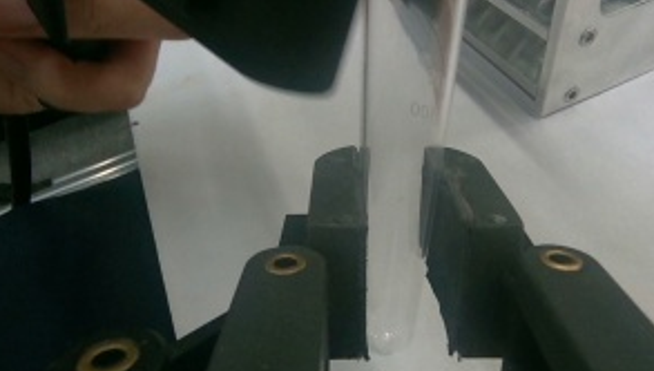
### please estimate depth for the spot at x=90, y=204
Reply in plain English.
It's 30.9 cm away.

### In this picture, how far from the camera is the spot at x=536, y=186? Reply in plain English.
Roughly 20.0 cm from the viewpoint.

### Is the camera more than 50 cm away from the spot at x=217, y=108? (Y/N)
N.

### camera to the spot at x=565, y=18 distance pls
Reply in plain English.
The depth is 18.9 cm.

### Range to the spot at x=181, y=211? Reply in plain English.
That's 22.8 cm.

### How far off is the spot at x=181, y=211 from the spot at x=565, y=18? Reply in plain English.
approx 18.4 cm

### In this picture, how far from the camera is the spot at x=322, y=224? Reply in plain English.
Approximately 7.7 cm.

